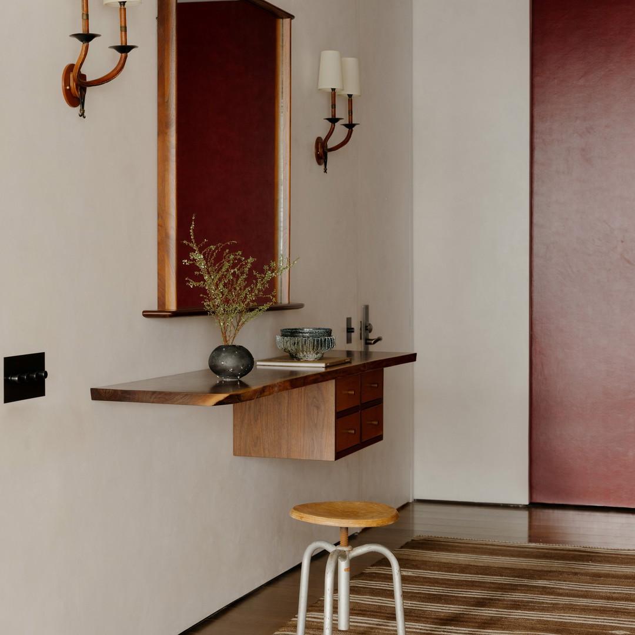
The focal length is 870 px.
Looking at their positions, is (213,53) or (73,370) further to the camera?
(213,53)

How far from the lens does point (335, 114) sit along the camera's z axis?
364cm

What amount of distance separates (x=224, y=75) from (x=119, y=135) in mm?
642

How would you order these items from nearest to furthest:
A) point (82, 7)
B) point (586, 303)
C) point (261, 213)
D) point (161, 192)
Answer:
point (82, 7), point (161, 192), point (261, 213), point (586, 303)

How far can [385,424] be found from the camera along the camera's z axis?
4367 mm

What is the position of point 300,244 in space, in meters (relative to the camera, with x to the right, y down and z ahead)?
(-0.07, -0.29, 3.47)

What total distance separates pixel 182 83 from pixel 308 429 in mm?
1182

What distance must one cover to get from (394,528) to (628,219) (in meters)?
2.01

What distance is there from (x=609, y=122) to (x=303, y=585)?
10.5 feet

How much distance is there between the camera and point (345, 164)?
392cm

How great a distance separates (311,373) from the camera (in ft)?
8.75

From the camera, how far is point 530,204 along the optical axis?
4.64 m

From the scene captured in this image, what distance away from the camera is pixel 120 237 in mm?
2371

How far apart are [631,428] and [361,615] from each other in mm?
2255

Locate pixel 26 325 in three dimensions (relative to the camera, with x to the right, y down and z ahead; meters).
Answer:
(-0.68, 0.02, 2.01)

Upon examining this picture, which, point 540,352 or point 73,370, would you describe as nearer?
point 73,370

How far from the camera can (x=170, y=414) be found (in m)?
2.63

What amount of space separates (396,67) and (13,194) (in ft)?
9.79

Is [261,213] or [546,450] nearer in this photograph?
[261,213]

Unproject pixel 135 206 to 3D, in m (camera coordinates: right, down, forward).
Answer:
(-0.51, -0.31, 2.44)

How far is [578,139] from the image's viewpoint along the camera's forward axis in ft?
15.0

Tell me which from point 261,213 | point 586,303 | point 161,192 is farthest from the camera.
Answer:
point 586,303

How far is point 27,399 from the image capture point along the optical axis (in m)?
2.02
